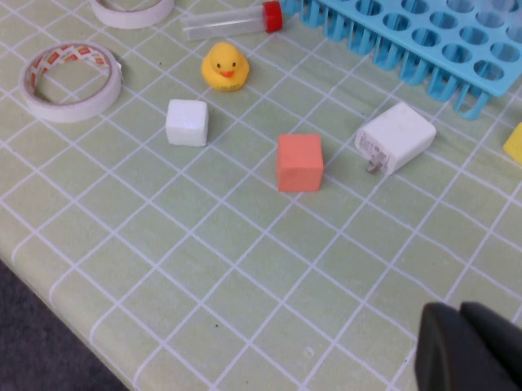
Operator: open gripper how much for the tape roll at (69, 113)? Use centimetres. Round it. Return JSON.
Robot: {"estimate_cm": 9}
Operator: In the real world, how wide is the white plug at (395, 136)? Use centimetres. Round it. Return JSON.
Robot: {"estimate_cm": 6}
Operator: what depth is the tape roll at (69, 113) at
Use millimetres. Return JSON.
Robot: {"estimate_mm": 477}
